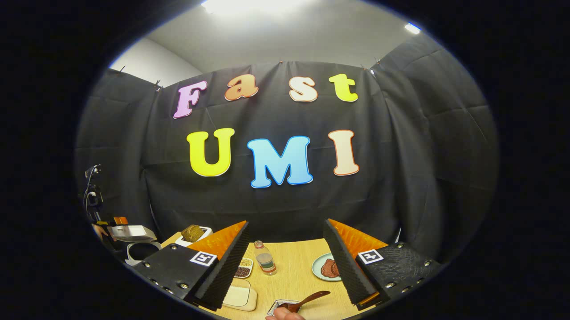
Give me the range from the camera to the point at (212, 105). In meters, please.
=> 0.756 meters
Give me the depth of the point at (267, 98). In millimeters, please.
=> 789 millimeters
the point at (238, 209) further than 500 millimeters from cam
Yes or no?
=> yes
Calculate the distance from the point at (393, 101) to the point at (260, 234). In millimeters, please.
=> 1371 millimeters
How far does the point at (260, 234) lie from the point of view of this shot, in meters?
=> 0.763 meters
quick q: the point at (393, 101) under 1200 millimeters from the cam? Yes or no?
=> yes
